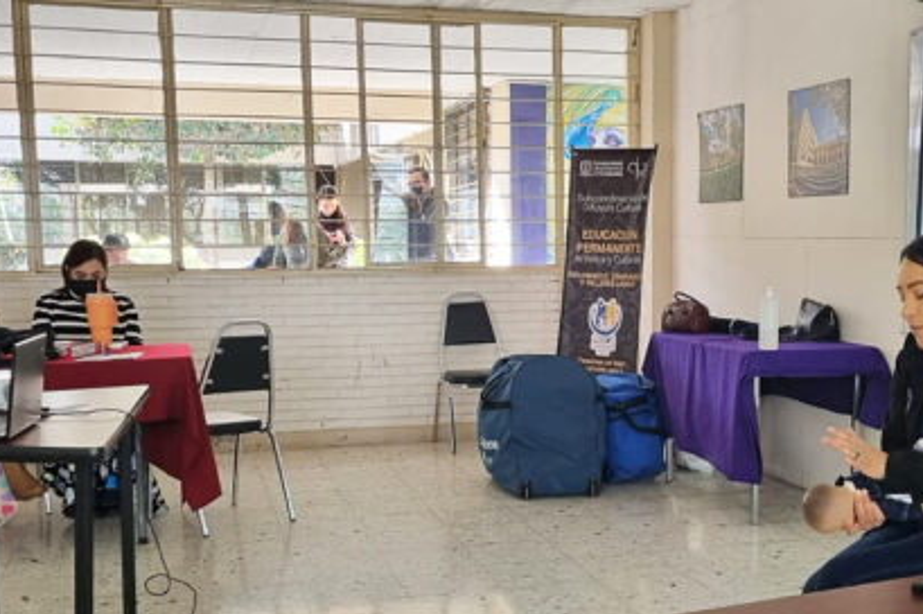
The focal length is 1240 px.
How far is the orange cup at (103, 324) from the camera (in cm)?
453.1
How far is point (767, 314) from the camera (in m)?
5.148
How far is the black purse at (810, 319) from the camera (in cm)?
532.8
